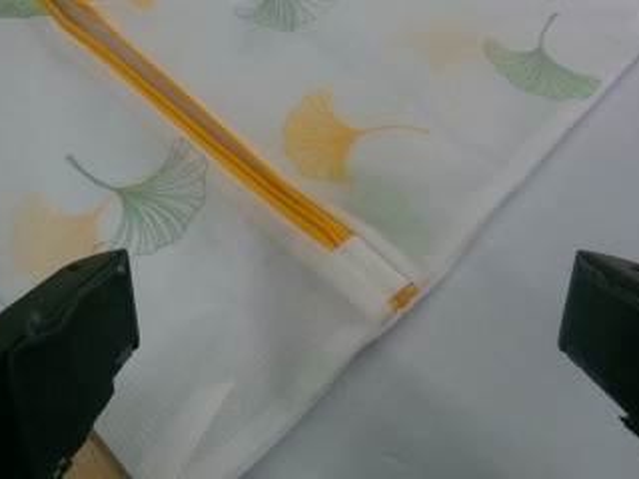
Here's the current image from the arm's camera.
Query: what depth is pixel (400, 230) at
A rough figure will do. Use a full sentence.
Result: Pixel (400, 230) sits 6 inches from the camera.
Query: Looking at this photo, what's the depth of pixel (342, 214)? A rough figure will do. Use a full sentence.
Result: The camera is separated from pixel (342, 214) by 6 inches.
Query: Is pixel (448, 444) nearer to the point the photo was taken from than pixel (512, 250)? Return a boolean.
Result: True
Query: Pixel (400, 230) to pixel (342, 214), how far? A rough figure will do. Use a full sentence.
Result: Going straight from pixel (400, 230) to pixel (342, 214) covers 1 inch.
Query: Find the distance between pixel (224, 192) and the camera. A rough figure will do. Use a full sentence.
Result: From the viewpoint of this photo, pixel (224, 192) is 7 inches away.
